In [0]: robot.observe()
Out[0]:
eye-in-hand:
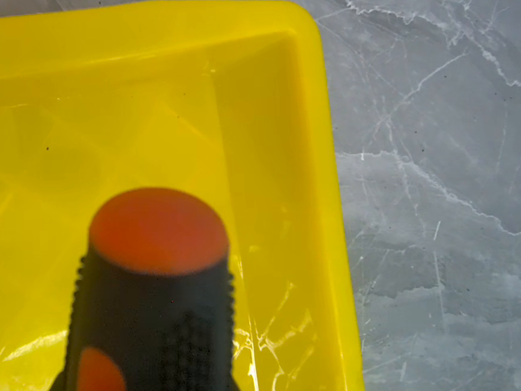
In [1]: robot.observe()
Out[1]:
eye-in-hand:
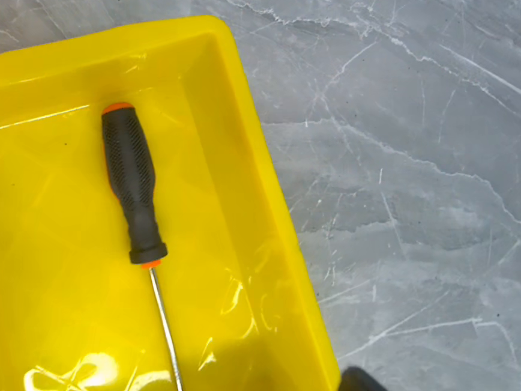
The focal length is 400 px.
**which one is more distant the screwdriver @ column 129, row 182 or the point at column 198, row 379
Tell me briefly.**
It's the point at column 198, row 379.

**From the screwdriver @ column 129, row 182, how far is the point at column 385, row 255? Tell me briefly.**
Somewhere around 0.210 m.

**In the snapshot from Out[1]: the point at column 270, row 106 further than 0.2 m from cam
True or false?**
True.

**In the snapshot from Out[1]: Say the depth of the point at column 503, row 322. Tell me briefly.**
Maybe 0.392 m.

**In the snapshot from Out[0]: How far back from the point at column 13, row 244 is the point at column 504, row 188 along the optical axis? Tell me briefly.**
It's 0.158 m deeper.

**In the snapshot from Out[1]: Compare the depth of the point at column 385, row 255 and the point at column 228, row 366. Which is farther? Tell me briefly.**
The point at column 385, row 255 sits farther back.

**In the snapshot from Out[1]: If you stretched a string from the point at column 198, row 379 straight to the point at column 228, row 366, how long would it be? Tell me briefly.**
Roughly 0.022 m in a straight line.

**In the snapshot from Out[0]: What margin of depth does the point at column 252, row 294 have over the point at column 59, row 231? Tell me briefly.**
Roughly 0.043 m farther from the camera.

